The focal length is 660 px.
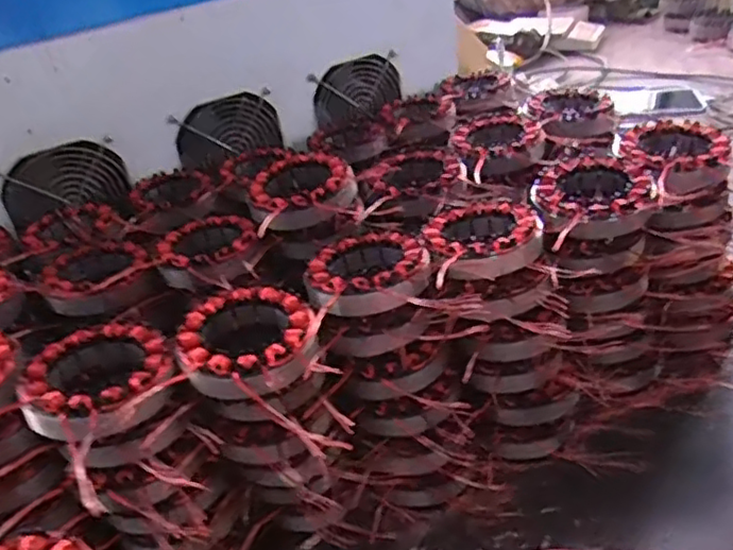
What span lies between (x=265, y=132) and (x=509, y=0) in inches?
48.50

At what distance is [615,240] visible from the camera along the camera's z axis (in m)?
0.489

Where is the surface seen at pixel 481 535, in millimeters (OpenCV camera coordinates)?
(82, 186, 471)

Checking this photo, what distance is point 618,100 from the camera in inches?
45.82

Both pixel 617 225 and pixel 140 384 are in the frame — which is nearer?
pixel 140 384

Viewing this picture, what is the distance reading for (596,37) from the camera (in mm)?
1454

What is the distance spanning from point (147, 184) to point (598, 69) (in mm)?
990

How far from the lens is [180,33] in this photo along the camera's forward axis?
638mm

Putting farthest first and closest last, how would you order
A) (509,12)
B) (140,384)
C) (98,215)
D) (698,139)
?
(509,12)
(98,215)
(698,139)
(140,384)

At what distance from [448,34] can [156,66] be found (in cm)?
35.6

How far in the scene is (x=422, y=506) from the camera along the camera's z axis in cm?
49.2

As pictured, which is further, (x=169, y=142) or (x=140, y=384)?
(x=169, y=142)

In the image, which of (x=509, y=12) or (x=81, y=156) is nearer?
(x=81, y=156)

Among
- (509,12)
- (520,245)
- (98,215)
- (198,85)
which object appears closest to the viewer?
(520,245)

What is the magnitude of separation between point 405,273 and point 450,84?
1.384 feet

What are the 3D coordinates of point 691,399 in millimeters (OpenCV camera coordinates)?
(268, 103, 546)

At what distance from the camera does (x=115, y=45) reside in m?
0.608

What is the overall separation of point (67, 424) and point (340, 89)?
50.1 cm

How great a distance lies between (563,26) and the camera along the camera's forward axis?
148.2cm

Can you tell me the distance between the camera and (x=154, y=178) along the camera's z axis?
67.2cm

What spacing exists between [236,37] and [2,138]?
23.9 cm

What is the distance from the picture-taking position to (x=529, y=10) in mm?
1740

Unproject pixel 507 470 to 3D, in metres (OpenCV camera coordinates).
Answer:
(0.112, 0.156, 0.525)
